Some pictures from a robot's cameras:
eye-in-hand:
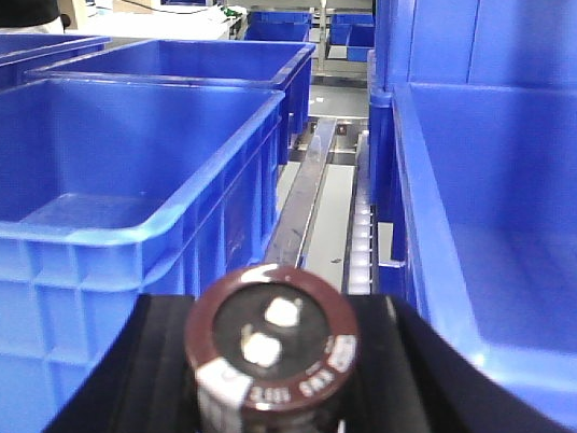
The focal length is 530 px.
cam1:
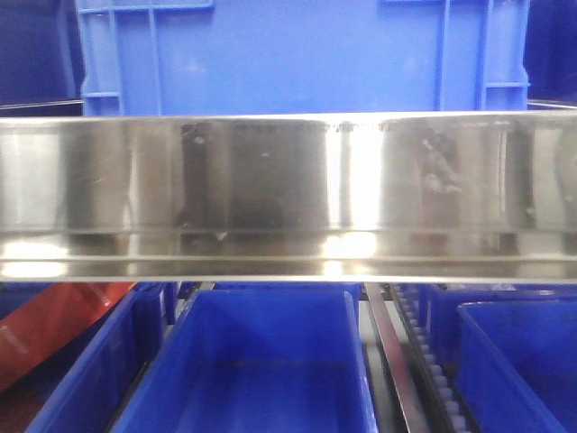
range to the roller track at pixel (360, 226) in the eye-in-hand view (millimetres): 675
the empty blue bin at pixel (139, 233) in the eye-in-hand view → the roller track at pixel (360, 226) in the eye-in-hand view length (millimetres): 444
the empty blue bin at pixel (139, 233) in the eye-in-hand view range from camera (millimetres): 262
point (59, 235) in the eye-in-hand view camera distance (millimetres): 257
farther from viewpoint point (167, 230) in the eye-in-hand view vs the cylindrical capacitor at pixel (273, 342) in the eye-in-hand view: point (167, 230) in the eye-in-hand view
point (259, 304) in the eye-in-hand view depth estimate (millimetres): 94
